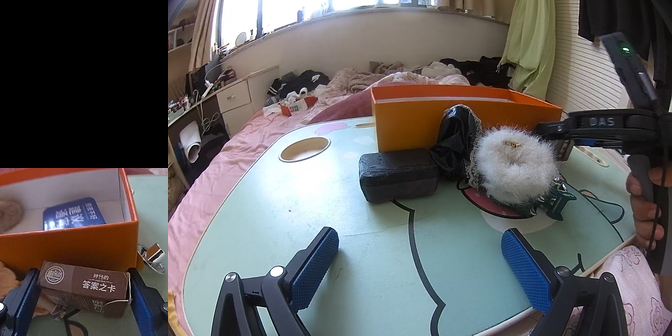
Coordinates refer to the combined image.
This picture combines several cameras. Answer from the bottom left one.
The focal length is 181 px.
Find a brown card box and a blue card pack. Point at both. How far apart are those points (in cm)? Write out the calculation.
Brown card box: at (85, 284), depth: about 10.6 cm
Blue card pack: at (72, 214), depth: about 19.4 cm
Gap across the image: about 5.0 cm
Depth gap = 19.4 - 10.6 = 8.8 cm
Distance = sqrt(gap across the image^2 + depth gap^2) = sqrt(5.0^2 + 8.8^2) = 10.1 cm
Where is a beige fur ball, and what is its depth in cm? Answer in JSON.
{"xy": [4, 214], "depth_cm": 22.3}
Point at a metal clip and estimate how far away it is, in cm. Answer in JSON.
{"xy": [153, 258], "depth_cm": 14.0}
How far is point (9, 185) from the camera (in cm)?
23.2
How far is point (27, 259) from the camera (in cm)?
13.2
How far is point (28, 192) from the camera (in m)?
0.236
